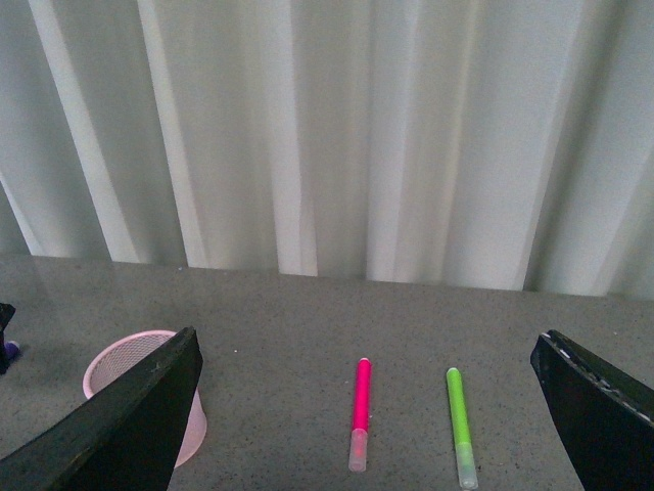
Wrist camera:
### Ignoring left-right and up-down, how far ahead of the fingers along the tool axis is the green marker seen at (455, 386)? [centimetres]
23.0 cm

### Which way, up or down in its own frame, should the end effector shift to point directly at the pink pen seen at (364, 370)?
down

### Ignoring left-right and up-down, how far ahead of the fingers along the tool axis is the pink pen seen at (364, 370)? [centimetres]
25.5 cm

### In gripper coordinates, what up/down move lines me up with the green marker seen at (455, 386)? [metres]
down 0.275 m

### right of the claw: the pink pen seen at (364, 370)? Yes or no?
yes

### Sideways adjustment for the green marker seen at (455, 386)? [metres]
right 0.129 m

